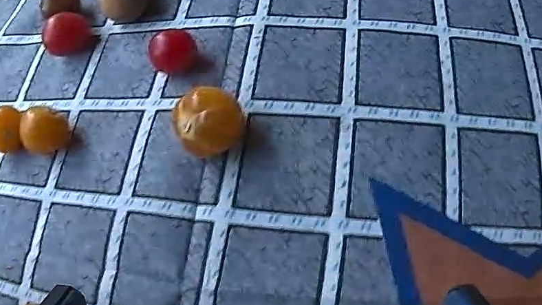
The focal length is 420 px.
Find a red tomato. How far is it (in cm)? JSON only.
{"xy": [171, 51], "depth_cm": 16.1}
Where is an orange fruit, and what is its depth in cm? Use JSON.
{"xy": [3, 122], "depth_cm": 16.3}
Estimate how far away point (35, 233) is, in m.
0.156
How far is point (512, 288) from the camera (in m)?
0.120
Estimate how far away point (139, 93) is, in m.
0.173
